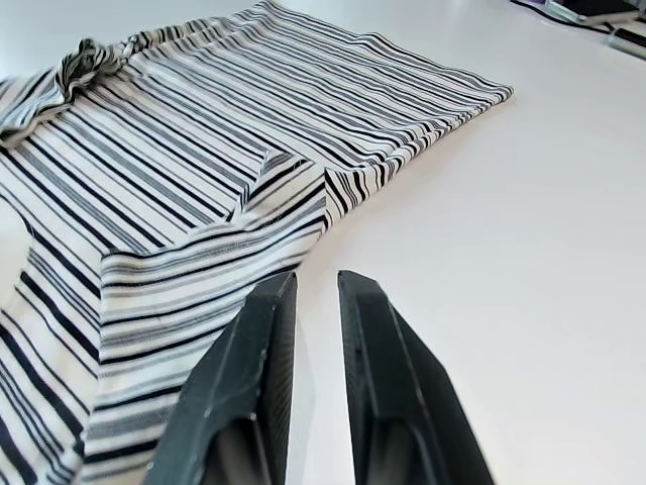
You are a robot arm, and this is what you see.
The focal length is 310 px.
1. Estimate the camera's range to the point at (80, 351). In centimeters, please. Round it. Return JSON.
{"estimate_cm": 13}
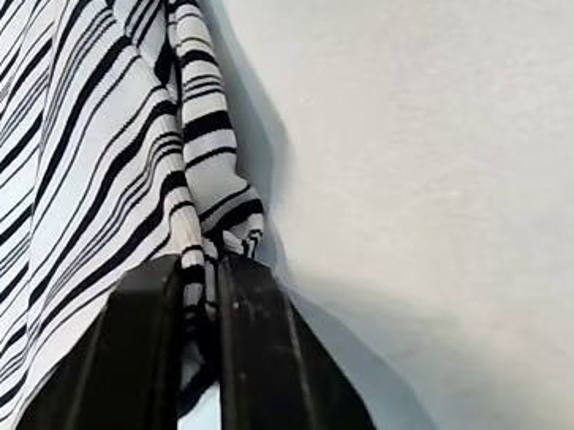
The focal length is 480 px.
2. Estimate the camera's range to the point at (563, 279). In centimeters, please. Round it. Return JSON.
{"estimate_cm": 8}
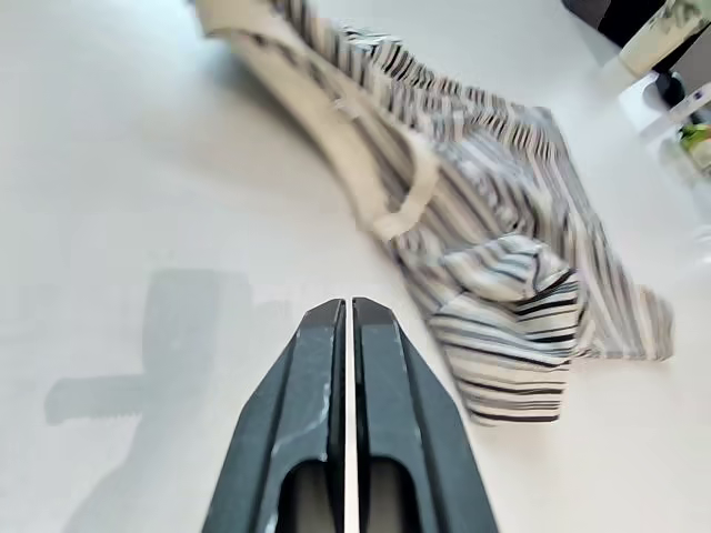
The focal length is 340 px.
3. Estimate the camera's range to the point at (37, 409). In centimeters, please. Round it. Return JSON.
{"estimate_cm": 13}
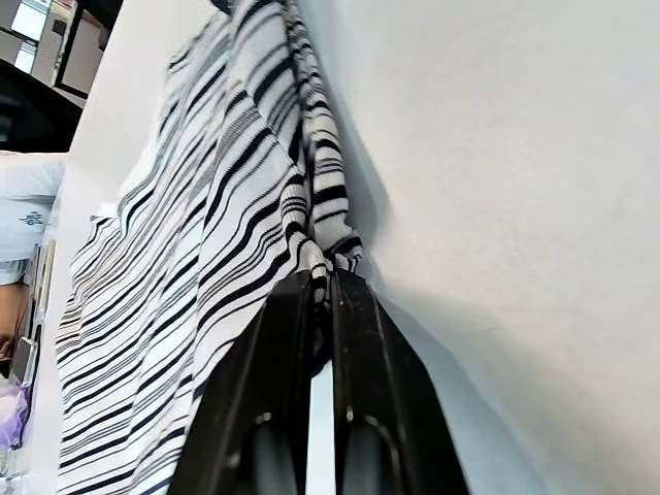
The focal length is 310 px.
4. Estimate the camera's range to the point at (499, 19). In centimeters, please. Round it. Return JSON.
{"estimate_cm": 9}
